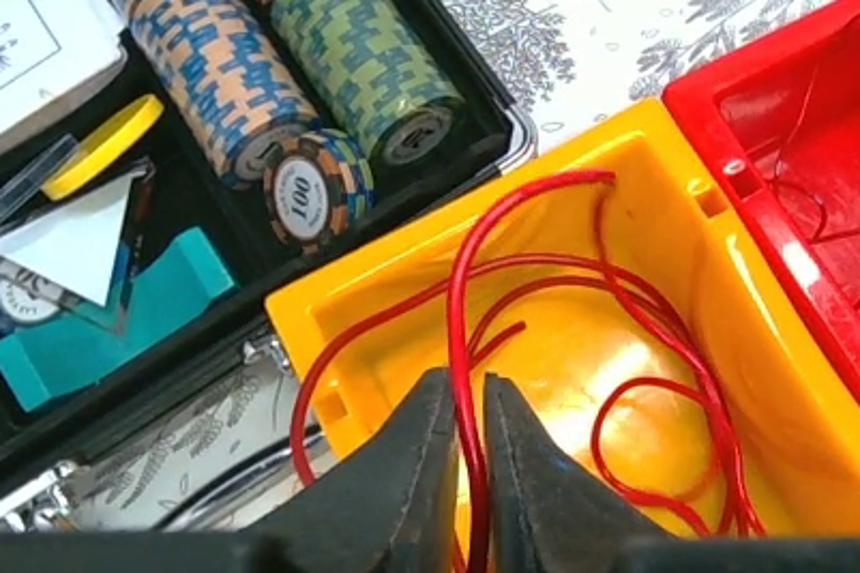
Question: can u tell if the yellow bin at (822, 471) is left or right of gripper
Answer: Right

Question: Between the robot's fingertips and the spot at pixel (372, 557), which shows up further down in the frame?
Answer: The spot at pixel (372, 557)

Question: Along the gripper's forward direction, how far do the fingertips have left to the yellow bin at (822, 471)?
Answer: 2.3 cm

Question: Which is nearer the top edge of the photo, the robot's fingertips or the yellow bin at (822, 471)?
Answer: The robot's fingertips

